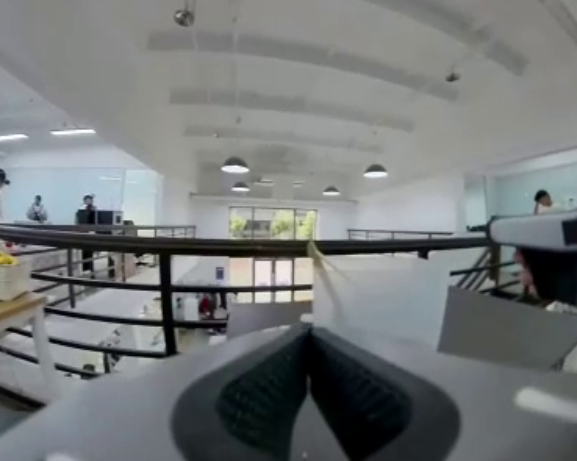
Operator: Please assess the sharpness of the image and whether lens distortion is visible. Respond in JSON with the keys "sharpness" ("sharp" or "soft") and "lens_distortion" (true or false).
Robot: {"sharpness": "soft", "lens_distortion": true}
Operator: Find the distance between the spot at pixel <390, 296> and the camera. Give it in cm.
Robot: 53
Operator: Roughly how much farther back than the surface at <240, 17> is the surface at <379, 74> in cm?
Robot: 90
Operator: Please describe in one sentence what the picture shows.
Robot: The picture shows a wide-angle view past a dark gripper toward a black railing overlooking a bright, white, high-ceilinged interior with hanging lamps, a few people, and large windows at the far end.
Operator: Can you tell how far the surface at <498, 91> is from the camera in cm?
Robot: 299
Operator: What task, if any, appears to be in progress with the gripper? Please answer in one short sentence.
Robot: No specific task is evident, as the gripper does not appear to be holding any object.
